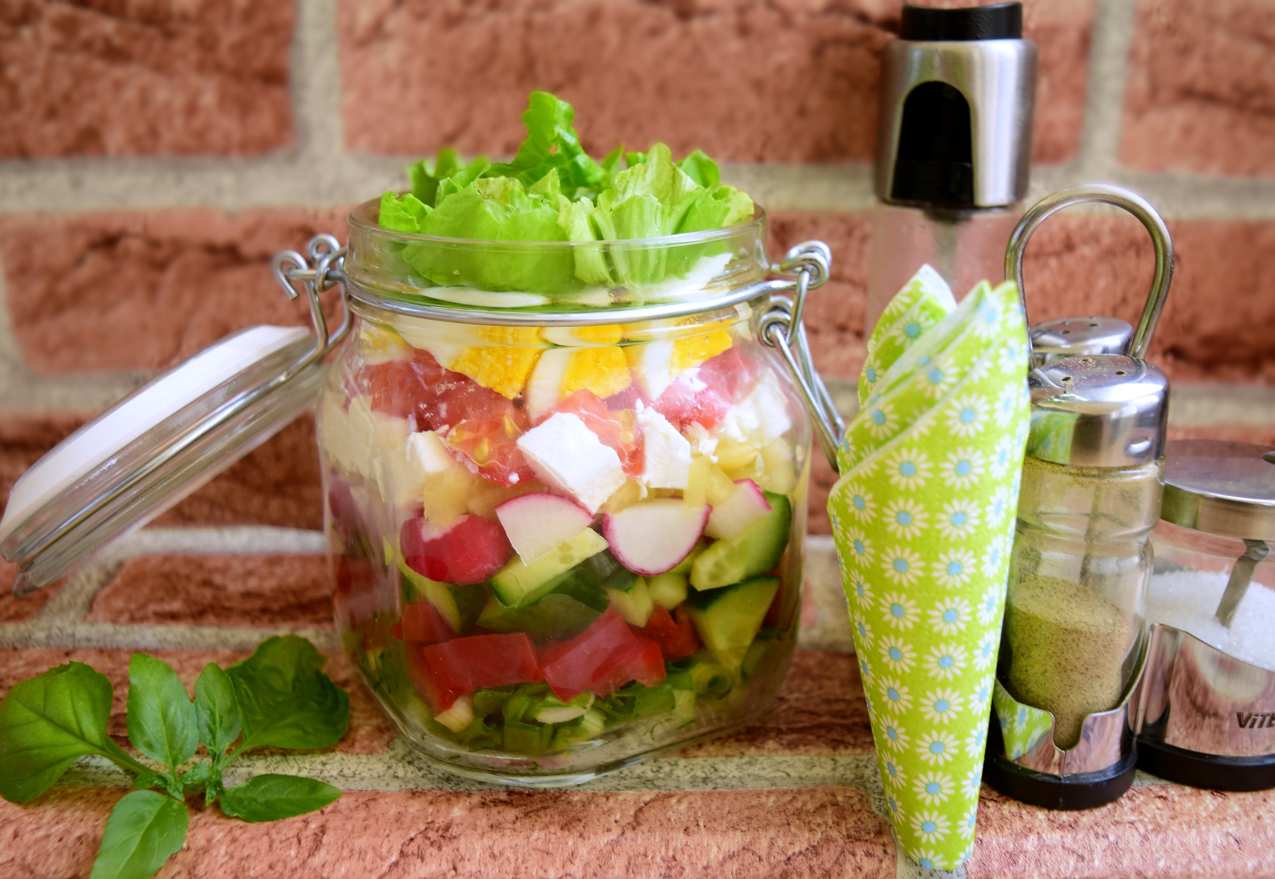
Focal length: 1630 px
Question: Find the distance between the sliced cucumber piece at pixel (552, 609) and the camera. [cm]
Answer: 40.9

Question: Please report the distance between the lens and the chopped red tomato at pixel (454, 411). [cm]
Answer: 40.6

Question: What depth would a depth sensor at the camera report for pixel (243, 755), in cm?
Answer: 44.8

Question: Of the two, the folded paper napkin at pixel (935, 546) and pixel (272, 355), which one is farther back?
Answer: pixel (272, 355)

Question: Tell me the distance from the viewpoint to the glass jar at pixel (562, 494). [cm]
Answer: 40.0

